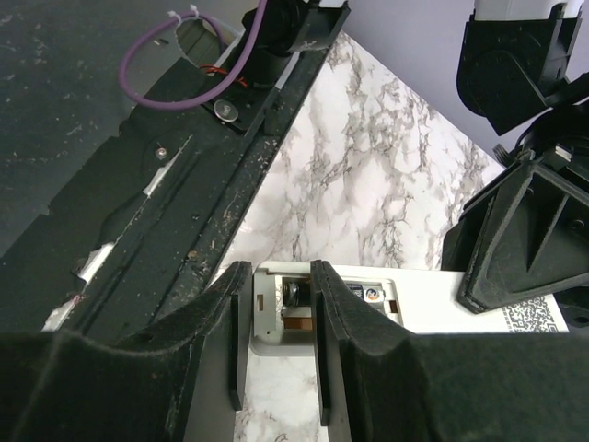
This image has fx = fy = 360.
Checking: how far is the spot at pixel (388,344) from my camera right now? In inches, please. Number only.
2.6
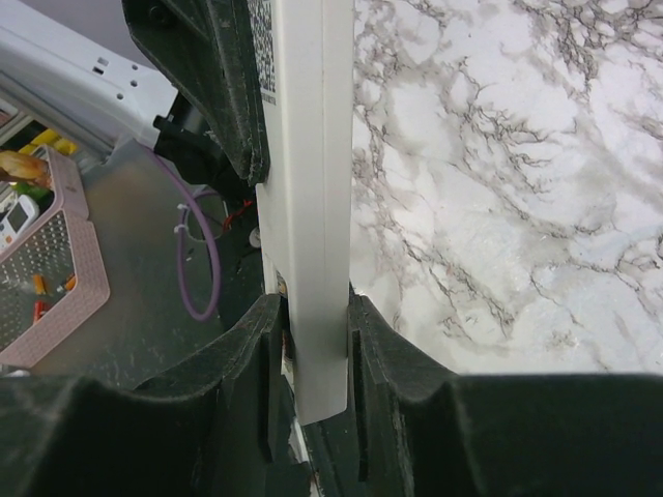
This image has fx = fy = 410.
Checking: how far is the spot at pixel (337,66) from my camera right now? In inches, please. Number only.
3.7
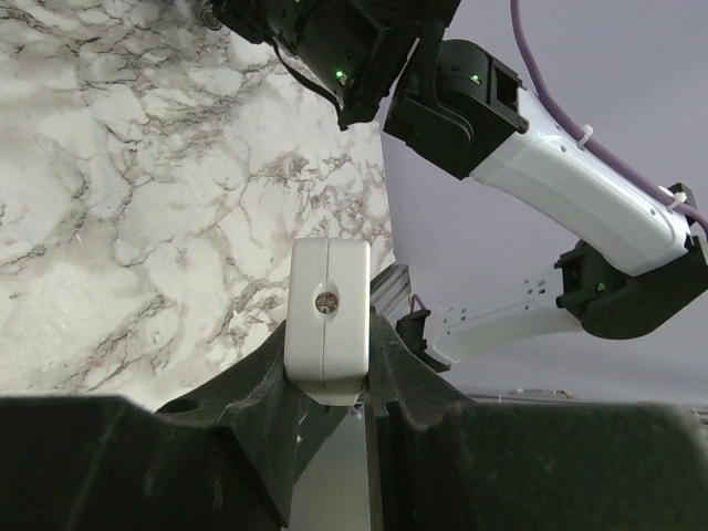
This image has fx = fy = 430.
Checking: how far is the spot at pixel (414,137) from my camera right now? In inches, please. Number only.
11.0
